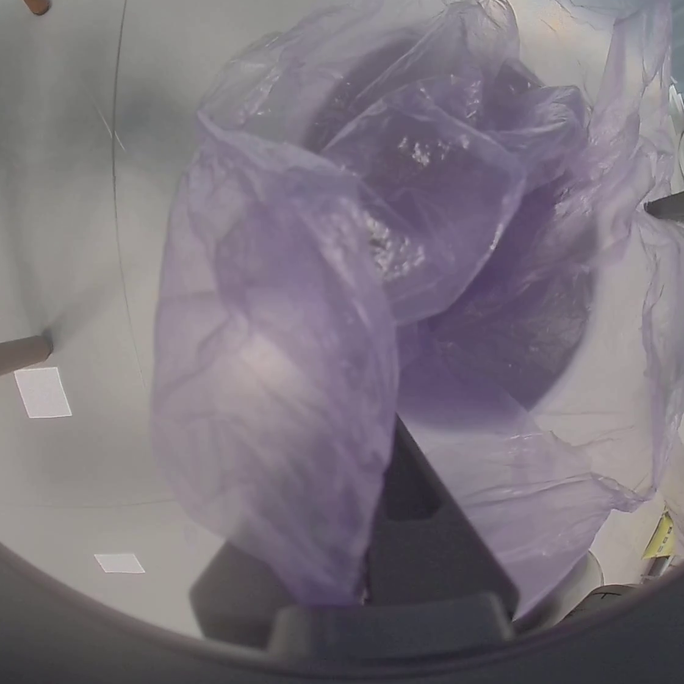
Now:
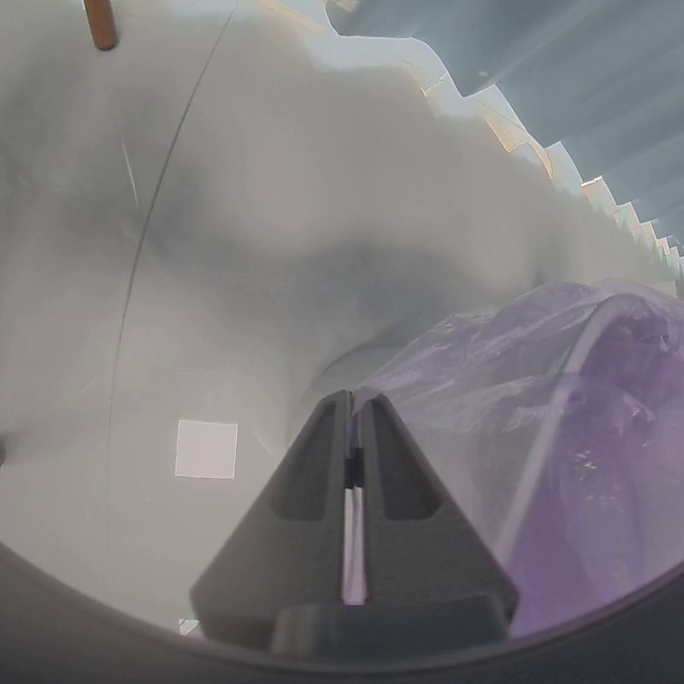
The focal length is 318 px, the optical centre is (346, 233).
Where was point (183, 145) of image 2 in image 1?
[127, 57]
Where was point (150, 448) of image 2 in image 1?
[159, 293]
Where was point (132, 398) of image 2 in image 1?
[136, 257]
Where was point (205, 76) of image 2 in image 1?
[129, 0]
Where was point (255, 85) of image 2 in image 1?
out of view
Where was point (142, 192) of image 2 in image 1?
[104, 103]
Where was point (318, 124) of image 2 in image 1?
[236, 5]
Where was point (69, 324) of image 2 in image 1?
[76, 218]
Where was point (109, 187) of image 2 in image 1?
[78, 108]
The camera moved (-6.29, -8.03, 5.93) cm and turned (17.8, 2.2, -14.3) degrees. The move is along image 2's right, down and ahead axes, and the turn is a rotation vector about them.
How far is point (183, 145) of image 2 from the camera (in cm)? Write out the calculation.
Same point in image 1: (127, 57)
Lens distortion: too large to triangulate
Estimated depth ≈ 29.3 cm
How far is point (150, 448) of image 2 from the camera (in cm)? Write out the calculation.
Same point in image 1: (159, 293)
Lens distortion: too large to triangulate
Estimated depth ≈ 20.7 cm
